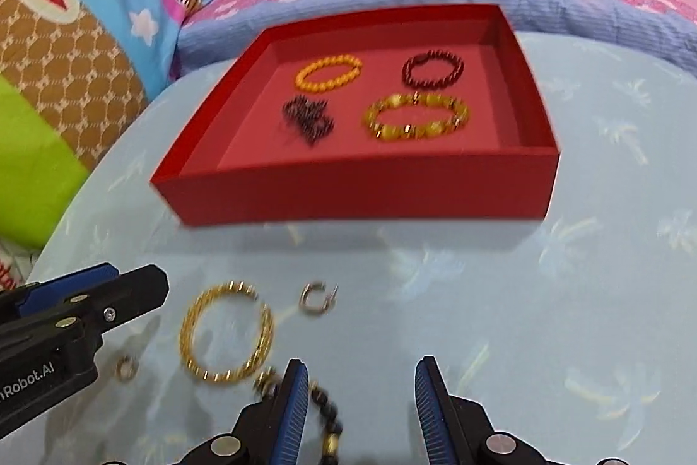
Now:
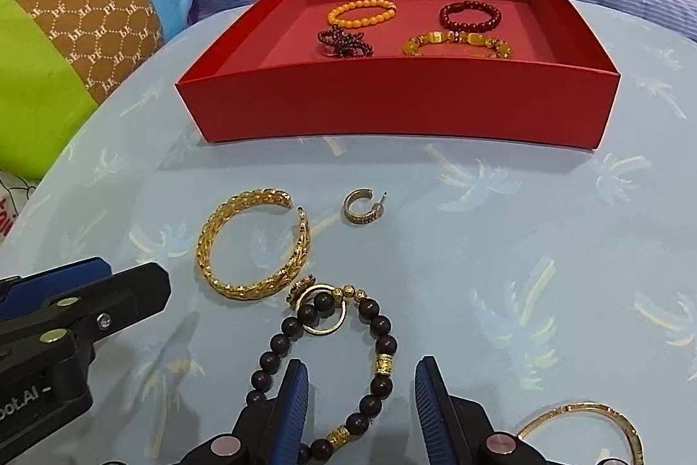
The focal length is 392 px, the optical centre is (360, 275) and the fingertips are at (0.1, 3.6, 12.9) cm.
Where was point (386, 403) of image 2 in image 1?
out of view
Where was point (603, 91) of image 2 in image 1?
[544, 169]
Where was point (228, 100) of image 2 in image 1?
[199, 192]
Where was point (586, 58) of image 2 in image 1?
[536, 126]
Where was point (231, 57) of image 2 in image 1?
[198, 144]
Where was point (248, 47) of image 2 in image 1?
[217, 126]
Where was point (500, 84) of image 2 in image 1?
[445, 175]
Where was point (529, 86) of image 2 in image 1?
[472, 174]
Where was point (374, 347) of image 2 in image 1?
[324, 429]
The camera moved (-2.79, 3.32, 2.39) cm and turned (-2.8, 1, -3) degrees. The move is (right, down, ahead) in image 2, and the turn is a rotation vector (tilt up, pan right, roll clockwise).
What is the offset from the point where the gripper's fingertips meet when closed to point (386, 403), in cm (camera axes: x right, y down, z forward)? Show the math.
Match in image 1: out of view, so can't triangulate
Estimated depth ≈ 13.7 cm
Right of the camera ≈ 0.9 cm
Down from the camera ≈ 4.7 cm
From the fingertips = (right, down, depth) - fingertips = (0.9, 4.7, 13.7) - (0.1, 3.6, 12.9) = (0.8, 1.1, 0.8) cm
If I closed now, would that point be between the fingertips? maybe
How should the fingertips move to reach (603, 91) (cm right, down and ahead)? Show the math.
Match in image 1: (544, 169)
Lens distortion: too large to triangulate
Estimated depth ≈ 14.8 cm
Right of the camera ≈ 11.8 cm
Down from the camera ≈ -8.9 cm
From the fingertips = (right, down, depth) - fingertips = (11.8, -8.9, 14.8) - (0.1, 3.6, 12.9) = (11.7, -12.5, 1.9) cm
If I closed now, would that point be between the fingertips? no
